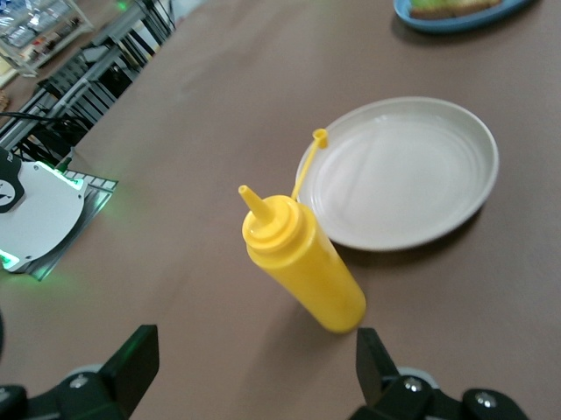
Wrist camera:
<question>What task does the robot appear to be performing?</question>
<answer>Approaching a squeeze bottle</answer>
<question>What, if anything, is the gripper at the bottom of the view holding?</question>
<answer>The gripper is not holding anything.</answer>
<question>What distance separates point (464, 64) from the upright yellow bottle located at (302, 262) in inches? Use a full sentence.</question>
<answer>Taking depth into account, point (464, 64) and the upright yellow bottle located at (302, 262) are 14.8 in apart.</answer>
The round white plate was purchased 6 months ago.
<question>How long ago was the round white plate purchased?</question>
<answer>The round white plate was purchased 6 months ago.</answer>
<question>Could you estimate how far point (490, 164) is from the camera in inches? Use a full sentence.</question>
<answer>The image puts point (490, 164) at a depth of 12.0 in.</answer>
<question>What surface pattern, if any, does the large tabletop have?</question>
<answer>Plain, without a distinct pattern</answer>
